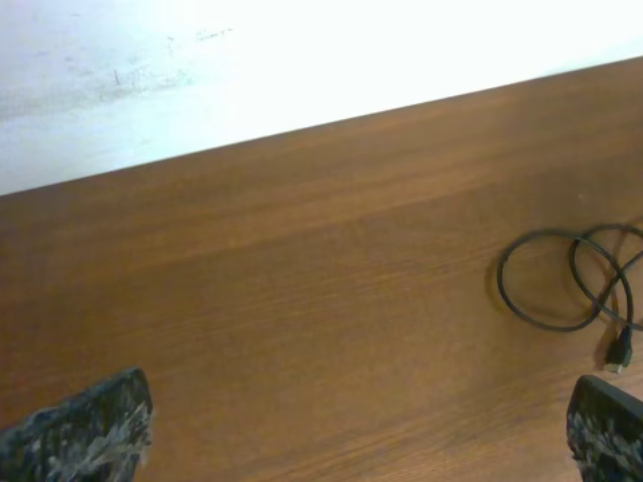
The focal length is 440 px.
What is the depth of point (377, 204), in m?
0.547
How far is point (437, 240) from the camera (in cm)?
52.7
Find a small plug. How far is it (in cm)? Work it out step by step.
Location: (618, 356)
Edge pixels: (615, 373), (624, 328)
Size in the image = sqrt((624 - 615)**2 + (373 - 328)**2) = 46 px
True size ~ 5.1 cm
Depth = focal length * true size / size in the image = 440 * 5.1 / 46 = 48.8 cm
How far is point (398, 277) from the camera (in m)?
0.508
